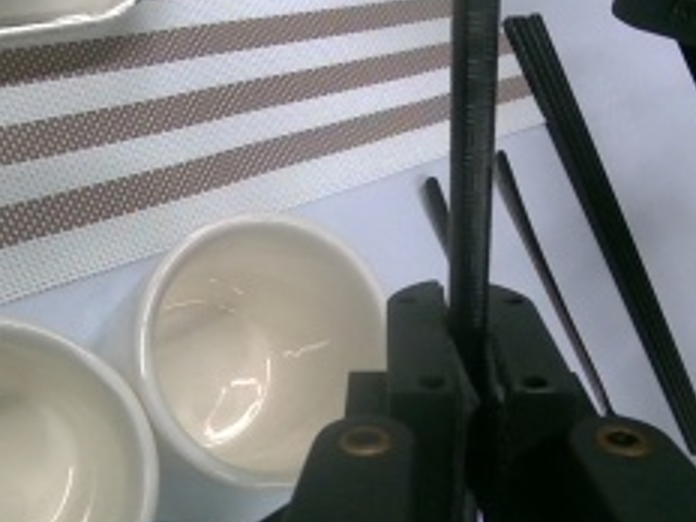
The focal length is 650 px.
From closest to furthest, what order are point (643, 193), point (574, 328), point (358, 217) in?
point (358, 217) < point (574, 328) < point (643, 193)

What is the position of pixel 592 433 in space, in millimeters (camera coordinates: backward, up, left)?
(-71, -20, -28)

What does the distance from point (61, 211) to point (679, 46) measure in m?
0.401

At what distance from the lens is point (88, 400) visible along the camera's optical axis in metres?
0.135

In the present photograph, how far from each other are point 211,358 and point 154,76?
0.096 m

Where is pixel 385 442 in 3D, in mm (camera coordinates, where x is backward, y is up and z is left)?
(-71, -20, -4)

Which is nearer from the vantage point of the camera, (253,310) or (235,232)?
(235,232)

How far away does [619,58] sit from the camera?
369 mm

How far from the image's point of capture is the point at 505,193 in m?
0.292

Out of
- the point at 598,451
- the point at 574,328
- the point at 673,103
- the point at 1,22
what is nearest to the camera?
the point at 598,451

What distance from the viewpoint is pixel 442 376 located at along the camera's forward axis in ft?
0.266

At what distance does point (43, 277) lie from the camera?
19.0cm

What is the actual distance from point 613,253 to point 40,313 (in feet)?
0.840

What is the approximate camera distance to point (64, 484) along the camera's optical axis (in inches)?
6.78

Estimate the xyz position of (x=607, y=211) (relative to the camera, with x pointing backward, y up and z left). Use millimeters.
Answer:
(-322, 25, -131)

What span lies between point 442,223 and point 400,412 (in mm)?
195

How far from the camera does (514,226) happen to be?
11.50 inches

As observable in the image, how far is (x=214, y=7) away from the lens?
0.241m

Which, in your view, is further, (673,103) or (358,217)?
(673,103)

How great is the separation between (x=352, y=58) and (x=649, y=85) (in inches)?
8.23

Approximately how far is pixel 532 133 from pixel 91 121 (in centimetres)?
19.9

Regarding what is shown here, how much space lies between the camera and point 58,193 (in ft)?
0.650

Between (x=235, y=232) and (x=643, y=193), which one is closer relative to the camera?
(x=235, y=232)
